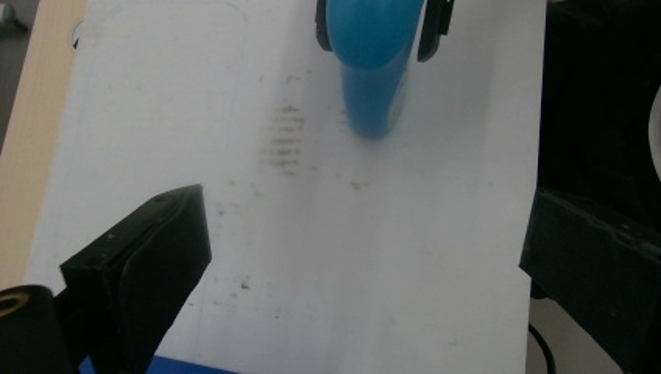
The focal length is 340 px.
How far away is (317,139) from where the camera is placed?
0.34 metres

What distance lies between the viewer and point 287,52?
1.167 feet

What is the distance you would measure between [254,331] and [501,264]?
0.23m

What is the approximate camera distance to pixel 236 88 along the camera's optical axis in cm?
35.8

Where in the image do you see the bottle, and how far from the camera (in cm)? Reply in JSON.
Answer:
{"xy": [374, 80], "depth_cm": 20.9}

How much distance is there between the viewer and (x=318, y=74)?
0.35 m

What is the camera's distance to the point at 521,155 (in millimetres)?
311

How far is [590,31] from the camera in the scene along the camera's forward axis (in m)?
0.38

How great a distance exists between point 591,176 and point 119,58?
0.56 m

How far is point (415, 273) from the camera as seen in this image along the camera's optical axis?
0.31m

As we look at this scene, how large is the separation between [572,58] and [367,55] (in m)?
0.33

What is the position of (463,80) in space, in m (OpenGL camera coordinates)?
(0.129, 0.104, -0.328)

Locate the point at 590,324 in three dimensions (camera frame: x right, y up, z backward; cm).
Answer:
(5.5, -2.9, -7.2)

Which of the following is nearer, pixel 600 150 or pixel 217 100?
pixel 217 100

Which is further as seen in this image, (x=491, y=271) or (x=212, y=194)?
(x=212, y=194)

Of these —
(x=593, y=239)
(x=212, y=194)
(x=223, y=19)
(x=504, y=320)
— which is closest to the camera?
(x=593, y=239)

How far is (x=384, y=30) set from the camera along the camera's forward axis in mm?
177

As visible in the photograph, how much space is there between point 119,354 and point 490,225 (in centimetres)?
30.5
